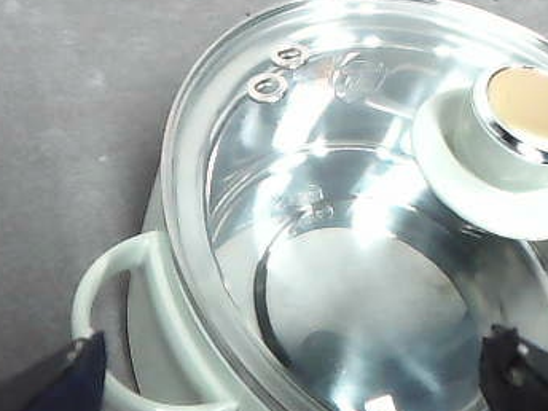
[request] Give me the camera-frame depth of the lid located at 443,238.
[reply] Depth: 15.5in.
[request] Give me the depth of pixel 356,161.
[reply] Depth: 14.5in.
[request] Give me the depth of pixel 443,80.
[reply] Depth: 13.6in.
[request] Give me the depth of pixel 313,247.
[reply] Depth: 15.5in.
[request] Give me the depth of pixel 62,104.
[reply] Depth: 17.7in.
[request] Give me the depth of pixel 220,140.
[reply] Depth: 11.6in.
